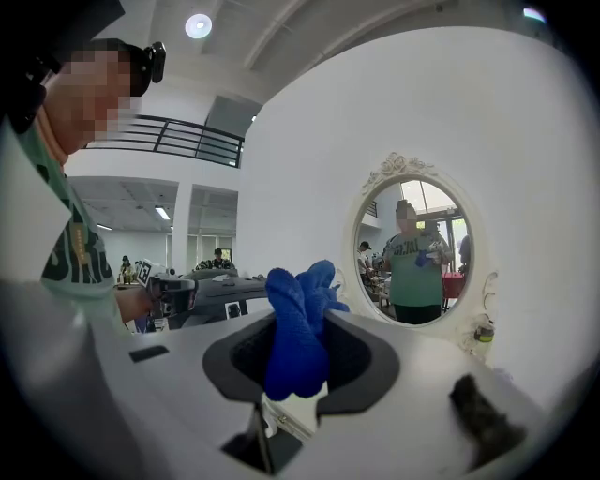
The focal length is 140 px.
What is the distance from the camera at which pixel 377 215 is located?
0.571m

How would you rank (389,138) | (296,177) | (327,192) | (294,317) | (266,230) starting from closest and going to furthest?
(294,317), (389,138), (327,192), (296,177), (266,230)

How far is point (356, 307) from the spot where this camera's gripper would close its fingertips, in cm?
57.1

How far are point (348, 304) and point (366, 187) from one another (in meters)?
0.523

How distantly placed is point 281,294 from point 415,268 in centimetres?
57.1

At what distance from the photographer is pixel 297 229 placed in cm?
96.6

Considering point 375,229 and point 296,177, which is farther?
point 296,177

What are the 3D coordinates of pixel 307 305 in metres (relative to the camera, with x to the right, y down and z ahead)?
(0.005, 0.047, 0.099)

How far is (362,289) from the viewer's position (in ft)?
1.937

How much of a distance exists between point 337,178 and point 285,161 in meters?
0.652

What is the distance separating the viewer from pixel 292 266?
3.277 feet

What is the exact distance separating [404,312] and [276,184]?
1.303 metres

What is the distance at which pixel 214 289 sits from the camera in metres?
0.685

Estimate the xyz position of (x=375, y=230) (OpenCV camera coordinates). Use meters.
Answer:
(0.323, -0.048, 0.579)

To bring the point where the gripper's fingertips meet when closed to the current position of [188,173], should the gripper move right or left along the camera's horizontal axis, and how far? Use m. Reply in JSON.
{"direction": "left", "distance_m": 1.839}

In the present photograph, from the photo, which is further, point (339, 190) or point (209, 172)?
point (209, 172)

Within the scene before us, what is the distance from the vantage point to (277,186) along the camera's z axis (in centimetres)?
122.7

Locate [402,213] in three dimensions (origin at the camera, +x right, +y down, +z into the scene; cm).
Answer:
(40.3, -11.2, 49.2)

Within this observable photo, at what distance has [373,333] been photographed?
0.212ft

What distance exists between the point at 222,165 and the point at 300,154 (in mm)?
1990

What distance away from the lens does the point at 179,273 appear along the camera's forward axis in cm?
160.1

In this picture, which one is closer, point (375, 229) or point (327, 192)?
point (375, 229)

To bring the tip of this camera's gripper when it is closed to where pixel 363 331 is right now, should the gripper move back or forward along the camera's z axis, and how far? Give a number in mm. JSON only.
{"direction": "back", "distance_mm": 38}

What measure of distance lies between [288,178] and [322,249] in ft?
2.214

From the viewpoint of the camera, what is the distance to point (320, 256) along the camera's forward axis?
0.799 m

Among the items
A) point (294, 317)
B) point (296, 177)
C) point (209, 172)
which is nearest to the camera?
point (294, 317)

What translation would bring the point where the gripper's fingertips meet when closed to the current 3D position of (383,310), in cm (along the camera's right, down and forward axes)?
(35.7, 24.4, 41.3)
